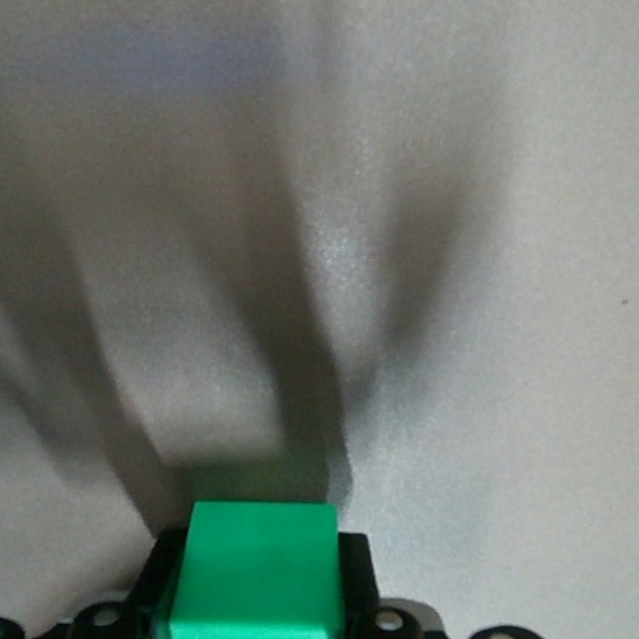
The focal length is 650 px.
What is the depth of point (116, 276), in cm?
11.3
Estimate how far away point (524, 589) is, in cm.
18.4
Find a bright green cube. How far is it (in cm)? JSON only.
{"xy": [258, 596], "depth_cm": 12.8}
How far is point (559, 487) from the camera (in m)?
0.159
